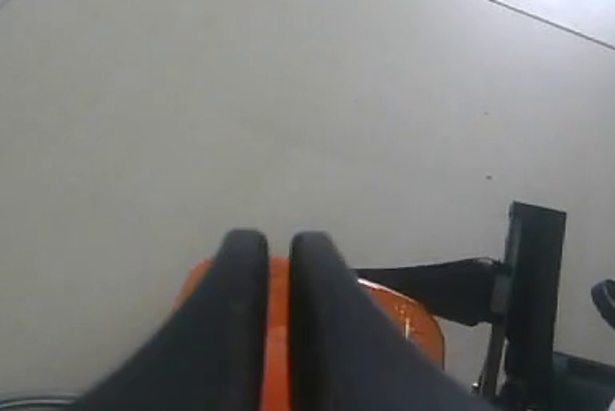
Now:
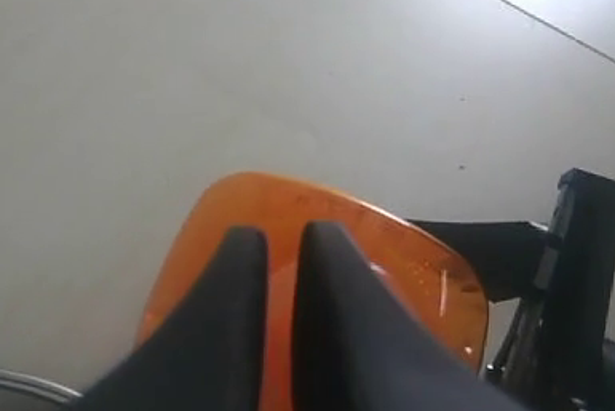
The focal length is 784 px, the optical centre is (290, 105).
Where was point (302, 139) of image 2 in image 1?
[336, 167]
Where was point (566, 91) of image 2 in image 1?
[590, 94]
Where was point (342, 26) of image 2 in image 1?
[369, 58]
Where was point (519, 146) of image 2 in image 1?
[544, 151]
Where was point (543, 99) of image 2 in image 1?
[567, 104]
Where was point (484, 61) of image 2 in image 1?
[507, 74]
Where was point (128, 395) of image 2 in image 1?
on the gripper
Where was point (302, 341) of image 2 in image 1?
on the gripper
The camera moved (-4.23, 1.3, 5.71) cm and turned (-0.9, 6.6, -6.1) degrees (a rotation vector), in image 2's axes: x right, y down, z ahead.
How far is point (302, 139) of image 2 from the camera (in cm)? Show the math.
Match in image 1: (336, 167)
Lens distortion: small
With the camera's turn undone = (336, 167) rotated by (0.9, -6.6, 6.1) degrees = (240, 154)
Parallax in x = 240 - 302 = -62 px
Pixels from centre = 240 - 290 = -50 px
Depth = (focal length × move right - pixels from centre × move ahead) / parallax = (784 × (-4.23) - (-50) × 5.71) / (-62) = (-3316.32 - (-285.5)) / (-62) = -3030.82 / (-62) = 48.9 cm
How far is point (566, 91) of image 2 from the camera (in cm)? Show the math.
Match in image 1: (590, 94)
Lens distortion: small
With the camera's turn undone = (590, 94) rotated by (0.9, -6.6, 6.1) degrees = (491, 108)
Parallax in x = 491 - 566 = -75 px
Pixels from centre = 491 - 290 = 201 px
Depth = (focal length × move right - pixels from centre × move ahead) / parallax = (784 × (-4.23) - 201 × 5.71) / (-75) = (-3316.32 - 1147.71) / (-75) = -4464.03 / (-75) = 59.5 cm
